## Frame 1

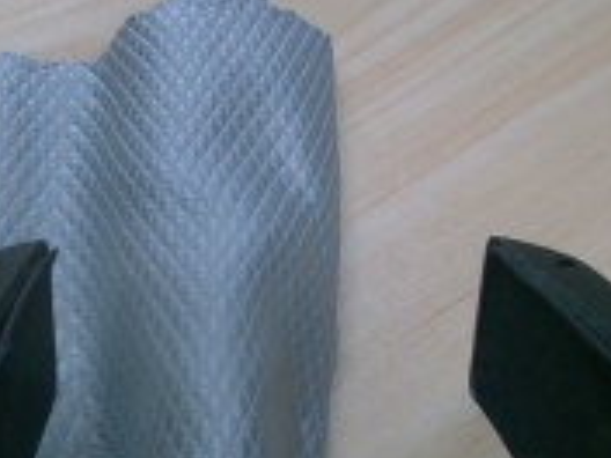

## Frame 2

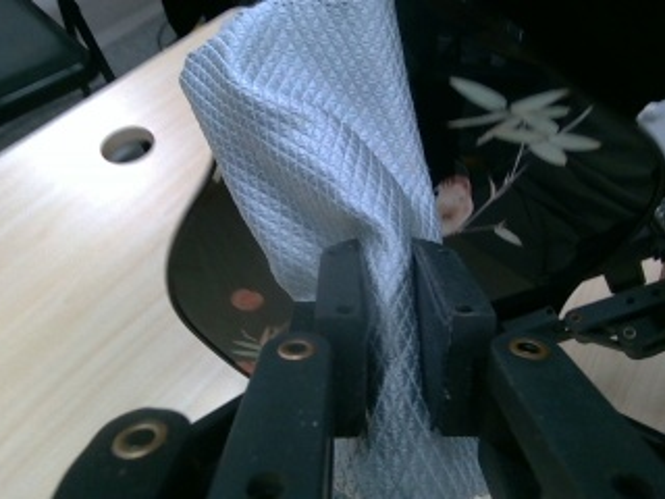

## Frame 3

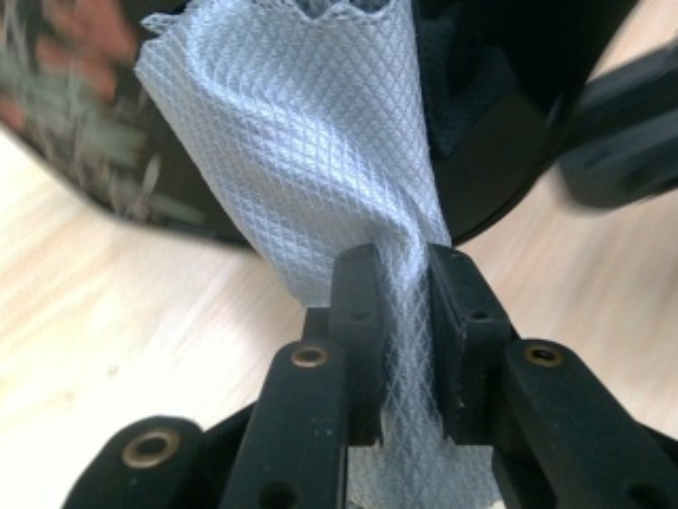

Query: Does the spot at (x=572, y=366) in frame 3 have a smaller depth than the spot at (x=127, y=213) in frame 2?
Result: Yes
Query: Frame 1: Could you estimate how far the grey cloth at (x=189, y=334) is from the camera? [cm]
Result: 11.3 centimetres
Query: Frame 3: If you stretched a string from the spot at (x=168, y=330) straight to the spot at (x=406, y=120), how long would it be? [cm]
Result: 12.4 centimetres
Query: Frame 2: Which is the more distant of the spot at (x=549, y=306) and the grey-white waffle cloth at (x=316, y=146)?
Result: The spot at (x=549, y=306)
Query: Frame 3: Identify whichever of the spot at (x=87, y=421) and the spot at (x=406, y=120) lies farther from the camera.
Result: The spot at (x=87, y=421)
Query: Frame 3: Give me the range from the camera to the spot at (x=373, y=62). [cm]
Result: 8.6 centimetres
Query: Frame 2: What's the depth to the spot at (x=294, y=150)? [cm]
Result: 9.4 centimetres
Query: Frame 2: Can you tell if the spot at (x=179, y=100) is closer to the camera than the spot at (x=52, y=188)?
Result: No
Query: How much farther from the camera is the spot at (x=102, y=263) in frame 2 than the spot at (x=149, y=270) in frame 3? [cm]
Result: 17.5 centimetres
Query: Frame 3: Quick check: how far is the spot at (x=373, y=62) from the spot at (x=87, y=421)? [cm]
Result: 14.9 centimetres
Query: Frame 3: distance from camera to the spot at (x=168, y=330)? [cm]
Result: 17.4 centimetres
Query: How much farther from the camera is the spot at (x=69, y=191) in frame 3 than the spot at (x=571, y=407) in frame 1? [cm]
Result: 10.9 centimetres
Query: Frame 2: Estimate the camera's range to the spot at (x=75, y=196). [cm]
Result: 39.3 centimetres
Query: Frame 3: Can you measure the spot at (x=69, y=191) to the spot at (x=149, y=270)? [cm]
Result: 5.0 centimetres
